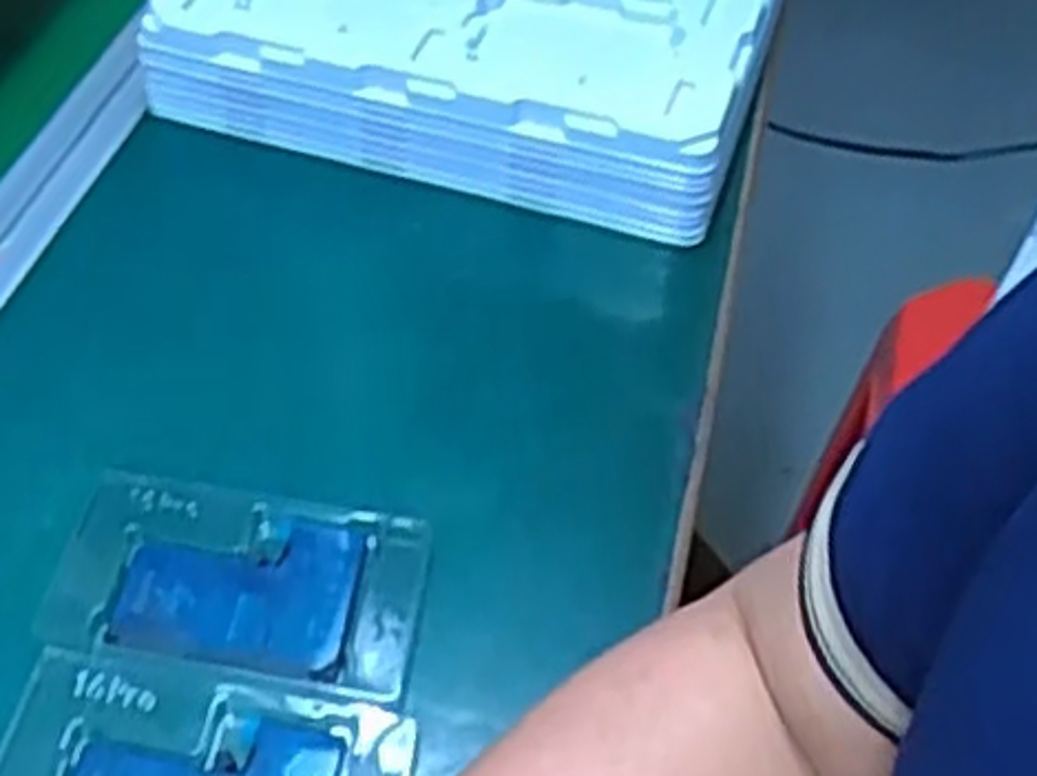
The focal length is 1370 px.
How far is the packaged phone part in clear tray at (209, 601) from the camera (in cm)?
48.5
